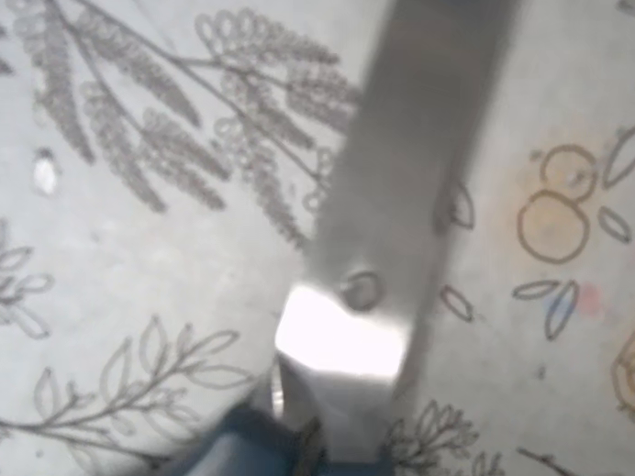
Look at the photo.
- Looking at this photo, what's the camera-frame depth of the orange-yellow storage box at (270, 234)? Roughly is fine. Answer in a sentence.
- I can't find the orange-yellow storage box in this picture.
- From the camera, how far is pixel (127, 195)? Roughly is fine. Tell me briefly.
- The z-distance from the camera to pixel (127, 195) is 8 cm.
